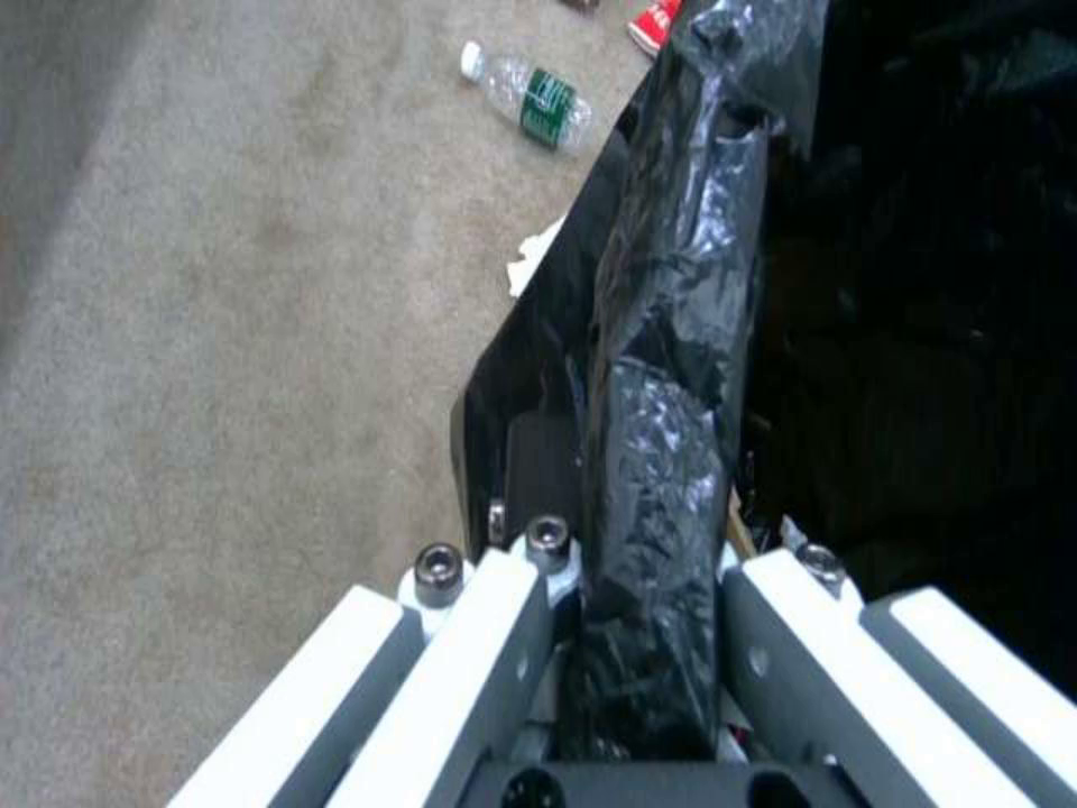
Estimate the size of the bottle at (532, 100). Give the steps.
Physical span ~ 16.8 cm
Edge pixels: (461, 57), (584, 131)
Apparent span = sqrt((584 - 461)**2 + (131 - 57)**2) = 144 px
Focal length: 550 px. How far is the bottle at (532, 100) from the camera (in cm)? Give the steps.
Depth = focal length * physical span / apparent span = 550 * 16.8 / 144 = 64.2 cm
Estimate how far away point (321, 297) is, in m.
0.560
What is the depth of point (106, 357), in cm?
48.7
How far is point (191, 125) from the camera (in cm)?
58.1
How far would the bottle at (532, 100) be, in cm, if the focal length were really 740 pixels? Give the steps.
Depth = focal length * physical span / apparent span = 740 * 16.8 / 144 = 86.3 cm
